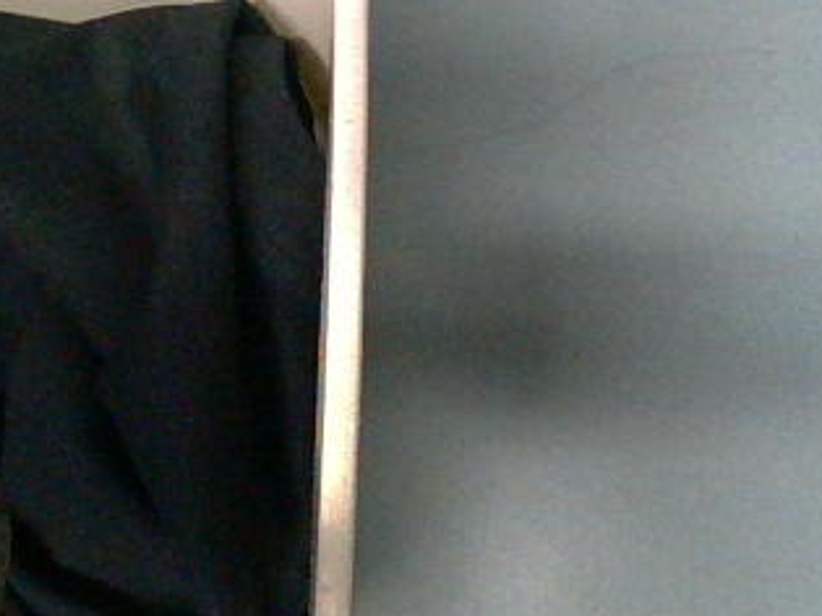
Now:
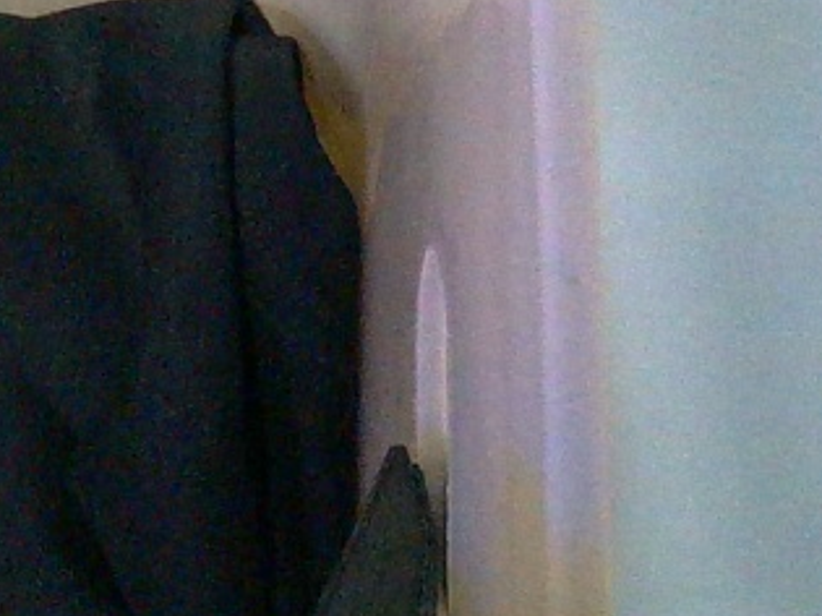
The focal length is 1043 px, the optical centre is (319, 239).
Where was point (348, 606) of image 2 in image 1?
on the gripper
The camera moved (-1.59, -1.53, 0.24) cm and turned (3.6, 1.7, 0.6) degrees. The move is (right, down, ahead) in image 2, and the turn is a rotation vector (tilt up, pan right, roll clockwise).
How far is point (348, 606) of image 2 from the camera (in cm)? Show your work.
In image 1: it moves with the camera, so can't triangulate
Estimated depth ≈ 7.5 cm
